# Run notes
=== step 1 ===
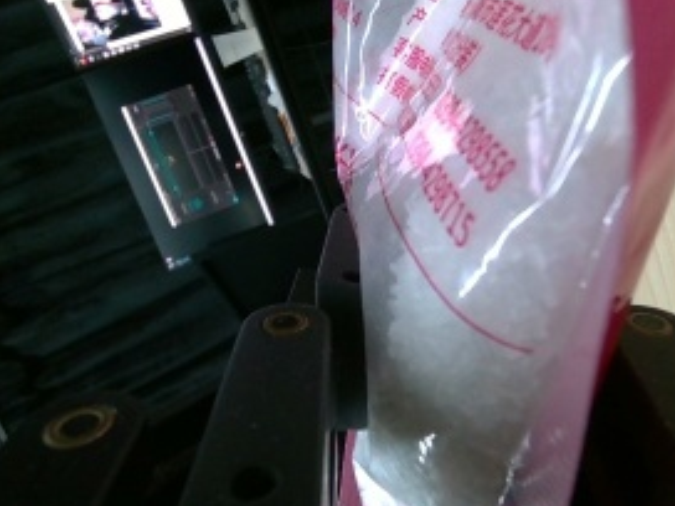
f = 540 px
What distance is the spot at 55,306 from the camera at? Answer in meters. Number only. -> 3.11
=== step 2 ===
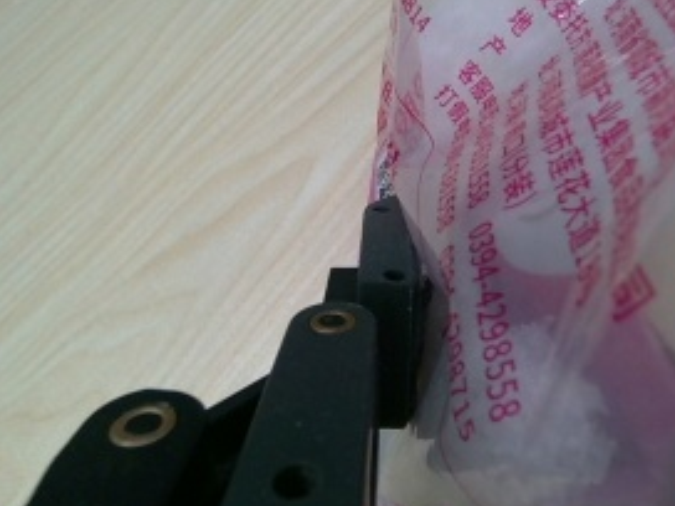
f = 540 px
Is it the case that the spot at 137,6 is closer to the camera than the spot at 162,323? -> No
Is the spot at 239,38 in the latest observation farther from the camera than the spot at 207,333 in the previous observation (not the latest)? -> No
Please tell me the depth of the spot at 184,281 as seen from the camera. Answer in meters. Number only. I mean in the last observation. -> 0.18
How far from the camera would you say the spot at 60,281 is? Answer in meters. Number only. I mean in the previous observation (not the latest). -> 3.09
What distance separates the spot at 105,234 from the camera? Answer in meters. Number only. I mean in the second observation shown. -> 0.20
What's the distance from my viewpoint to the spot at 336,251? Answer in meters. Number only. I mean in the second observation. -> 0.16
